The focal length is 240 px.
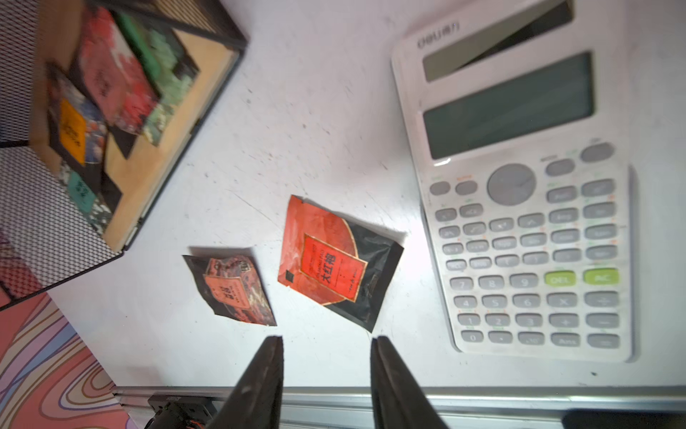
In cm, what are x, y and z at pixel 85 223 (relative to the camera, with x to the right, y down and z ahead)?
(-28.9, 0.9, 28.1)

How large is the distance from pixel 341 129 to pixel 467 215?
3.41 inches

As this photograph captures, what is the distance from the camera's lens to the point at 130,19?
158 mm

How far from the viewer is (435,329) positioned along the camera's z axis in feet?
0.576

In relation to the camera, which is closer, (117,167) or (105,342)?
(117,167)

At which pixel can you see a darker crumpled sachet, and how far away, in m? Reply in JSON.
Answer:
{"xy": [231, 288], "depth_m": 0.236}

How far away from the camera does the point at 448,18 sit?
0.348 feet

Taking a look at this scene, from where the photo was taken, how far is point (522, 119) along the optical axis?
0.348ft

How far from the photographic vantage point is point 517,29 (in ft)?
0.321

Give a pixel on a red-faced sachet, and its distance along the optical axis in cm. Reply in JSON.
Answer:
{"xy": [334, 260], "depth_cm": 17.9}

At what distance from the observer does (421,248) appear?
0.156 m

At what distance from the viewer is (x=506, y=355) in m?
0.161

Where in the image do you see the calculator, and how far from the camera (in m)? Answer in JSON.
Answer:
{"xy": [520, 222], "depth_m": 0.121}

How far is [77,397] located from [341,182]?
76.5cm

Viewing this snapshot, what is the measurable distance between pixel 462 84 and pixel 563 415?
0.218 meters

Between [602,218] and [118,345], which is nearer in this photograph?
[602,218]

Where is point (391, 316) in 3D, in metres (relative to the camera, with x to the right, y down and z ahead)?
(0.045, 0.073, 0.185)

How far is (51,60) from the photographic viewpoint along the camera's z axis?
212mm

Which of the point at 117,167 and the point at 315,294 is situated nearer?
the point at 315,294

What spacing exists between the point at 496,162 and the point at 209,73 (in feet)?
0.570
